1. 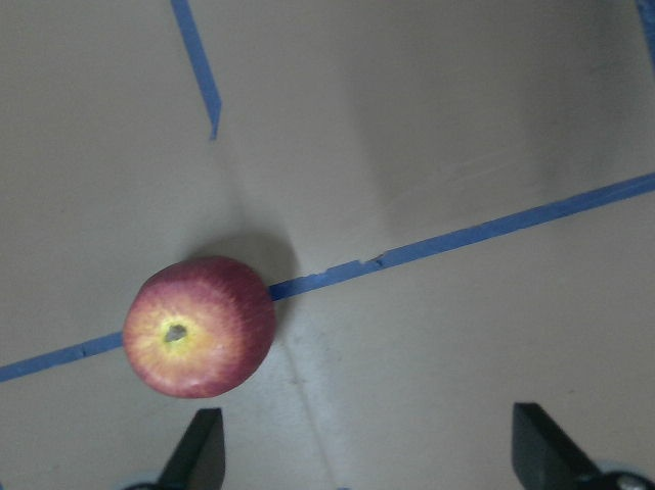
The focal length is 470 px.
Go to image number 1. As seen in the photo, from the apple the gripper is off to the right.
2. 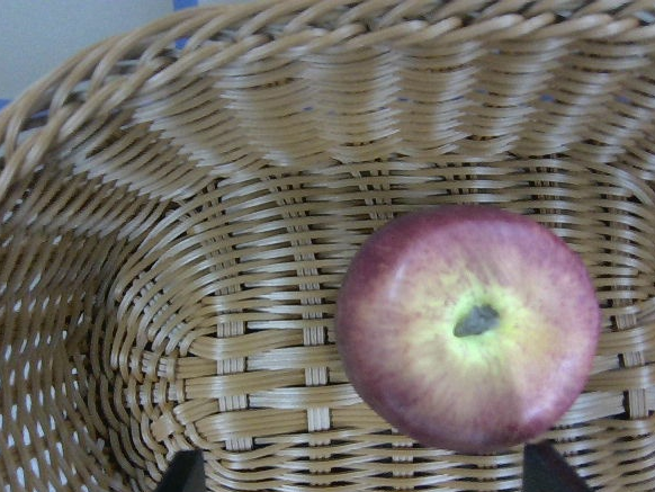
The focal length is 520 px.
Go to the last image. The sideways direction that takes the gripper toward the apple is right.
